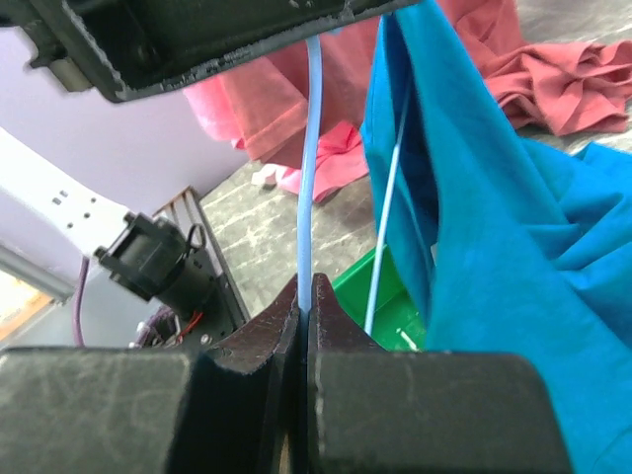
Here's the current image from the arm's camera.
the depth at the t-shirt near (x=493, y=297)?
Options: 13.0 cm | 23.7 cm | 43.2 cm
23.7 cm
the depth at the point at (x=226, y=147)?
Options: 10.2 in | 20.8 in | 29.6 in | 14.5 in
29.6 in
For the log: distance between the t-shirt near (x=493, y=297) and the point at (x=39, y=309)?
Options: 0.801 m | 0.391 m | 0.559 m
0.801 m
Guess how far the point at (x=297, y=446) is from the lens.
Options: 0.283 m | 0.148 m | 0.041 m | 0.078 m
0.078 m
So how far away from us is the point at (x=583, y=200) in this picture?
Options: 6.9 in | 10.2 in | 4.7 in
10.2 in
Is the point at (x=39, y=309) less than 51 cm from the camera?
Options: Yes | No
No
